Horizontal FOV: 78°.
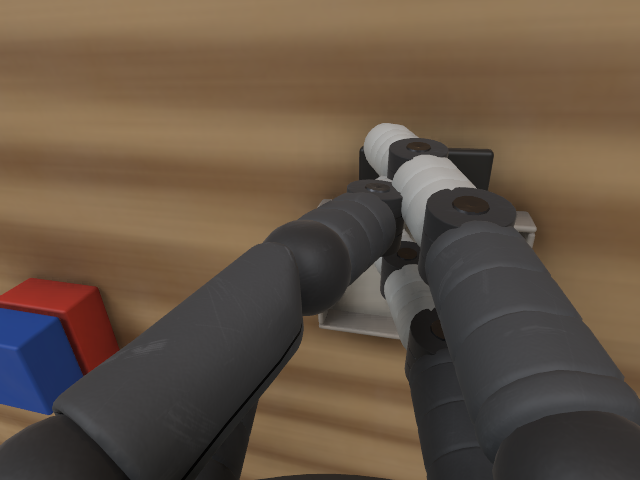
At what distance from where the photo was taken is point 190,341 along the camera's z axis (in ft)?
0.173

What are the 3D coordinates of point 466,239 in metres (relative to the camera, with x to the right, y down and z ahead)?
(0.026, 0.000, 0.071)

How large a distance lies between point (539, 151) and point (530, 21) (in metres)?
0.050

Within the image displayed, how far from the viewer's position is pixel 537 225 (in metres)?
0.179

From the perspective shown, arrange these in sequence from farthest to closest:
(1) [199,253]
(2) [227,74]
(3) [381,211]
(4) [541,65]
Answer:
(1) [199,253], (2) [227,74], (4) [541,65], (3) [381,211]

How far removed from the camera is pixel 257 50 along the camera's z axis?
0.175 m

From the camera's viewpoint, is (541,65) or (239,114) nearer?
(541,65)

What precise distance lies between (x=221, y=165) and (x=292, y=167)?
39mm

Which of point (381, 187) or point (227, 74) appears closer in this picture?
point (381, 187)

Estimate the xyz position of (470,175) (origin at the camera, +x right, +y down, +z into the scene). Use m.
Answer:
(0.059, -0.025, 0.154)

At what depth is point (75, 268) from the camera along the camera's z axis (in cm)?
27.0

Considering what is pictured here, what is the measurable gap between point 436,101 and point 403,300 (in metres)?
0.095

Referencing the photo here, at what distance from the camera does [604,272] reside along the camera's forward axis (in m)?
0.181

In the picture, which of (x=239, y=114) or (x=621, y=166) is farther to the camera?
(x=239, y=114)

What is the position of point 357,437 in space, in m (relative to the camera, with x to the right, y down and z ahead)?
(0.026, 0.139, 0.276)

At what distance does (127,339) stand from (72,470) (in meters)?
0.281

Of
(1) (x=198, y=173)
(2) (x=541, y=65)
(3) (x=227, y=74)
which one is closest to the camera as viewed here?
(2) (x=541, y=65)

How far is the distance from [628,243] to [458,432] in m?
0.147

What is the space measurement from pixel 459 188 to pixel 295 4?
122 millimetres

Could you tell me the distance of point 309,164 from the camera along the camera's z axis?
19.3 cm

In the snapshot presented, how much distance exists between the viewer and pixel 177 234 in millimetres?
234

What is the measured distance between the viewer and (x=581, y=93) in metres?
0.152

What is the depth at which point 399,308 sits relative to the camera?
11.5 centimetres
